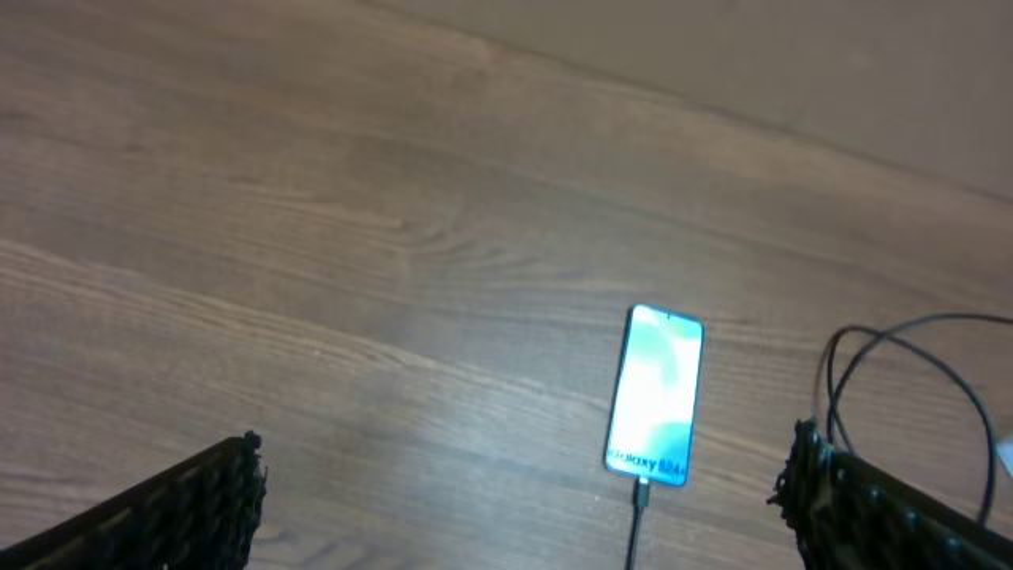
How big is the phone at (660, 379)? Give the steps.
Real size ≈ 15.6 cm
Opposite edges: (644, 476), (672, 312)
Size in pixels = √((672 - 644)² + (476 - 312)²) = 166 px
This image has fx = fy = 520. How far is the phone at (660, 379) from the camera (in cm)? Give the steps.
Depth = focal length × real size / size in pixels = 520 × 15.6 / 166 = 48.9 cm
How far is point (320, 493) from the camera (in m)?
0.41
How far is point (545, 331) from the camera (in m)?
0.49
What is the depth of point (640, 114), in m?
0.60
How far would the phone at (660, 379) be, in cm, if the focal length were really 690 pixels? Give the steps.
Depth = focal length × real size / size in pixels = 690 × 15.6 / 166 = 64.8 cm
